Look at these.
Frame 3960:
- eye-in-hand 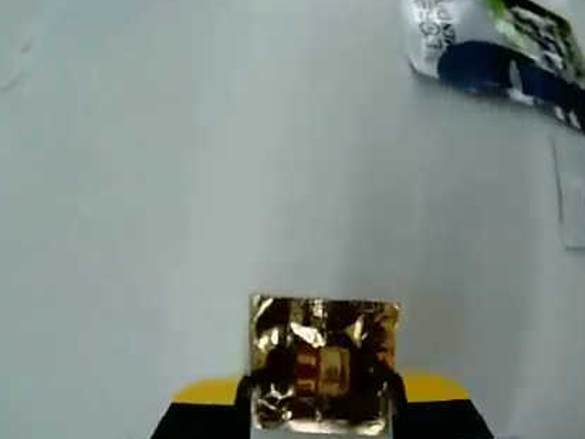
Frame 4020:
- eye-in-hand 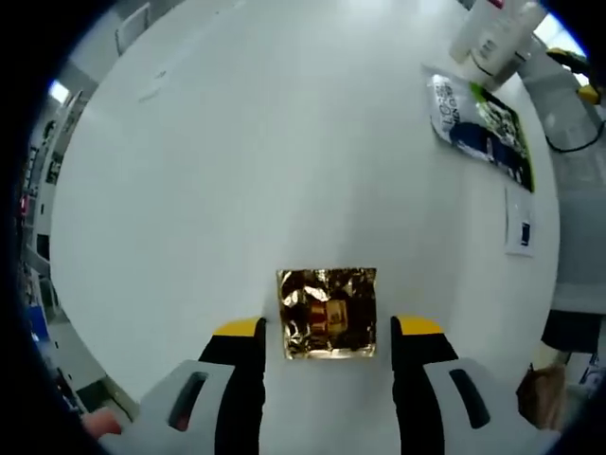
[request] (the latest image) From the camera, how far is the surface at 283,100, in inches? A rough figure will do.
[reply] 5
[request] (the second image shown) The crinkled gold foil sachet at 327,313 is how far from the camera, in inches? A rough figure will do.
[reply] 5
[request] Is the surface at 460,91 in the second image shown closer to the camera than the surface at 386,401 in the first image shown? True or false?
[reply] False.
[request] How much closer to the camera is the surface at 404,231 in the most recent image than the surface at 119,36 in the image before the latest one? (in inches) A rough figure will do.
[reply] 1
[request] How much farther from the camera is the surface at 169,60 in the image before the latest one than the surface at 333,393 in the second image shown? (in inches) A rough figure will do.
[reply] 1
